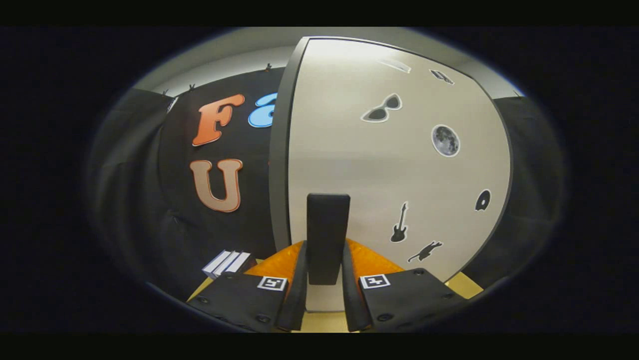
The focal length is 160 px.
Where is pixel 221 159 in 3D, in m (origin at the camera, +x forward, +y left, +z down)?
(0.610, 0.446, -0.137)

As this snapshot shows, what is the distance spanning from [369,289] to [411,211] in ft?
0.429

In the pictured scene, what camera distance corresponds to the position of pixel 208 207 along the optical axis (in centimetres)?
63.2

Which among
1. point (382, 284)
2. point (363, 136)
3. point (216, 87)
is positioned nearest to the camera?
point (382, 284)

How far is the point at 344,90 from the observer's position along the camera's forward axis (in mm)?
143

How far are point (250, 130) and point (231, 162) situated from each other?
0.573ft

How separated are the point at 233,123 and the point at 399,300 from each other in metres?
0.812

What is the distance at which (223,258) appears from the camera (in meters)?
0.411

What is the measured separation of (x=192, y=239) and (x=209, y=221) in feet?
0.642

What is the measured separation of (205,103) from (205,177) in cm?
48.6

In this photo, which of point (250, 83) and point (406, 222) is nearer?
point (406, 222)

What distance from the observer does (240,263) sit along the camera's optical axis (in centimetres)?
39.4

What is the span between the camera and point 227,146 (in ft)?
2.000

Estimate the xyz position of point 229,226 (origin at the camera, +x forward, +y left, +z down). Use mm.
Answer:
(647, 436, 214)

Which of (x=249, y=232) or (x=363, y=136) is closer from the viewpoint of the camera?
(x=363, y=136)

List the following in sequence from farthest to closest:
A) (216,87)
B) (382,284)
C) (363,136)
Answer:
(216,87), (363,136), (382,284)

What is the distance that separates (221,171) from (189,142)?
30.9cm

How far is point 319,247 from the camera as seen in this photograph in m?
0.124

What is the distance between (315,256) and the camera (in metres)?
0.126

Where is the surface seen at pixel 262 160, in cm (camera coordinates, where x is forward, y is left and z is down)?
(61.7, 24.6, -12.1)

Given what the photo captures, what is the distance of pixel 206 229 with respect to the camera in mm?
646

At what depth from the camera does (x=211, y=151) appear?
23.94 inches

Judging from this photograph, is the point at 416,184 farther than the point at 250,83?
No
